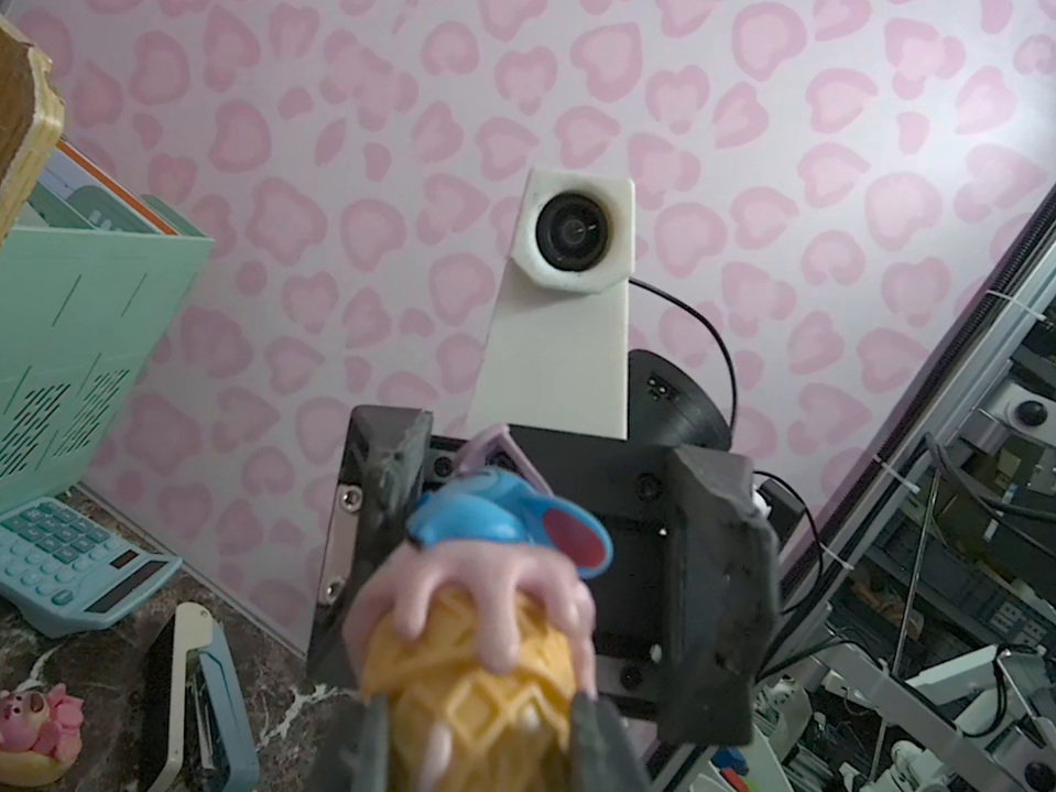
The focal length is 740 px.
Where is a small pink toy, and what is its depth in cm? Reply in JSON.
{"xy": [29, 740], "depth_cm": 46.6}
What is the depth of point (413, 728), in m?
0.088
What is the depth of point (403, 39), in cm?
75.4
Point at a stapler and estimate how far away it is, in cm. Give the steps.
Location: (197, 735)
Edge pixels: (144, 702), (243, 706)
Size in pixels = sqrt((243 - 144)^2 + (706 - 702)^2) = 99 px
Physical size ≈ 7.2 cm
Depth = focal length * physical size / size in pixels = 740 * 7.2 / 99 = 53.8 cm
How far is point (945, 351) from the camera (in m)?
0.702
